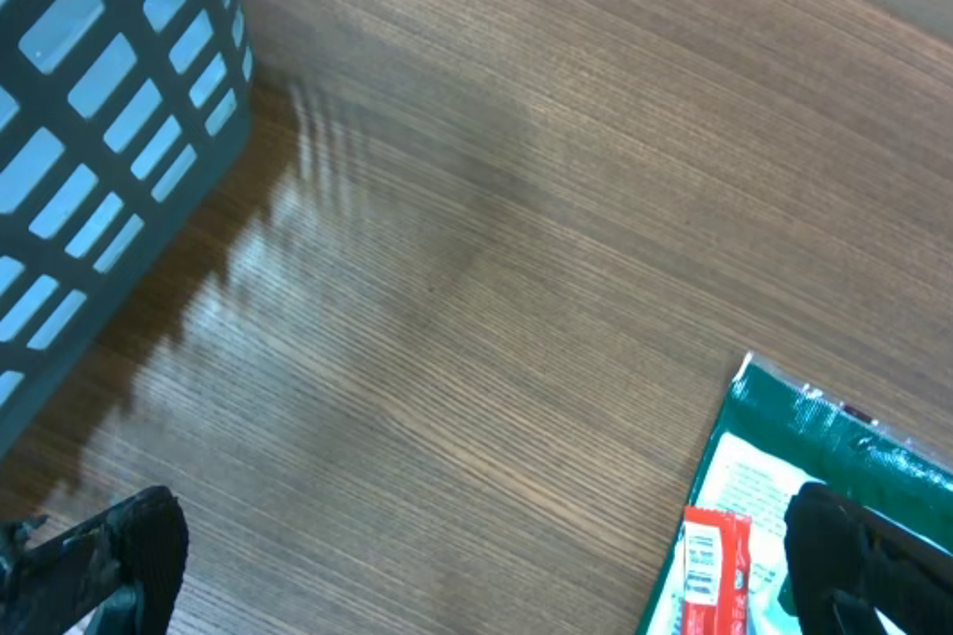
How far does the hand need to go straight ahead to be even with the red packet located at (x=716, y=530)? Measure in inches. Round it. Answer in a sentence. Along the tool axis, the red packet located at (x=716, y=530) sits beyond the tool tip by 5 inches.
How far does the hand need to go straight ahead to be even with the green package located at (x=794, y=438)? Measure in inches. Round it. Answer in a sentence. Along the tool axis, the green package located at (x=794, y=438) sits beyond the tool tip by 6 inches.
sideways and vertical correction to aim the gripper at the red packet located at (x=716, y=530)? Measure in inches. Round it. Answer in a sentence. The horizontal and vertical correction to target the red packet located at (x=716, y=530) is 4 inches to the right and 6 inches down.
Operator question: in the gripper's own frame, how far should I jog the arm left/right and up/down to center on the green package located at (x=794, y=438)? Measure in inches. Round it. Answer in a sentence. In gripper coordinates, pointing the fingers straight at the green package located at (x=794, y=438) calls for a shift of 6 inches to the right and 4 inches down.
